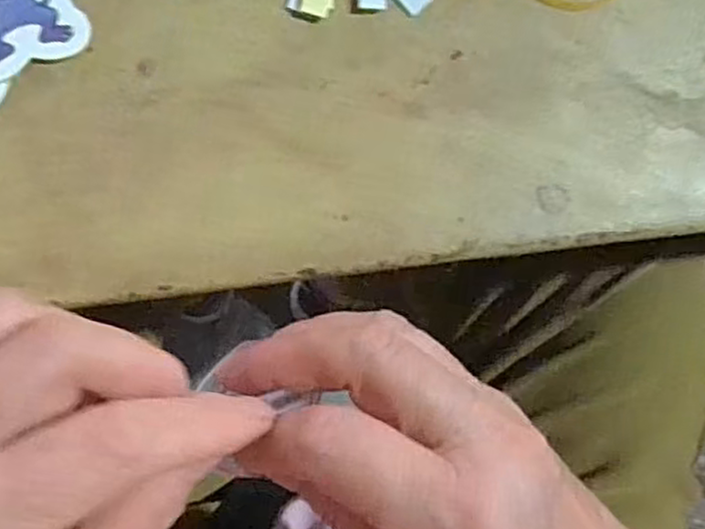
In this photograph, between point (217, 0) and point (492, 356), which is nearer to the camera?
point (217, 0)

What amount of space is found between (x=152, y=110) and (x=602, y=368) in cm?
28.5

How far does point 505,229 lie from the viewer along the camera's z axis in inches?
10.99

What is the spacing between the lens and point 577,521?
0.203 m

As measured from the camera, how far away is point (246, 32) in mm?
268

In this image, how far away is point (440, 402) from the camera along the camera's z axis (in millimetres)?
193

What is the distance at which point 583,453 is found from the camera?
1.362ft

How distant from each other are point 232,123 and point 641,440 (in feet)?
0.976

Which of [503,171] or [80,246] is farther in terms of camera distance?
[503,171]

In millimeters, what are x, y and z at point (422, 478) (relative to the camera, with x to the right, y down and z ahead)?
(17, 54, 183)

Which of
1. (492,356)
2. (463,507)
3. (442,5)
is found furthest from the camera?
(492,356)

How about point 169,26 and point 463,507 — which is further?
point 169,26

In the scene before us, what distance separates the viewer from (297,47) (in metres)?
0.270

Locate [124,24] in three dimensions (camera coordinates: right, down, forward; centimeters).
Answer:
(-8.2, -8.5, 26.0)

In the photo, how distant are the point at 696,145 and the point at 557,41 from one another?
0.065 m

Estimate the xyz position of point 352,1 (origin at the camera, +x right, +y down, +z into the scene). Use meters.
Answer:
(-0.001, -0.094, 0.272)

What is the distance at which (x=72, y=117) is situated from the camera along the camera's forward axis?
0.253 metres

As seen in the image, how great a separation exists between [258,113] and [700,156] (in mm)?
166

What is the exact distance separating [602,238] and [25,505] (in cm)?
22.1

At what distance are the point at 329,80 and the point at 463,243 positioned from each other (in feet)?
0.253

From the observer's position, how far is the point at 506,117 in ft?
0.926

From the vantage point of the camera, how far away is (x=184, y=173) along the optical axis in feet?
0.850

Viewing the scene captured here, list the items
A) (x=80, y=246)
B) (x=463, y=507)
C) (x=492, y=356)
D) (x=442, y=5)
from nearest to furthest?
(x=463, y=507) < (x=80, y=246) < (x=442, y=5) < (x=492, y=356)
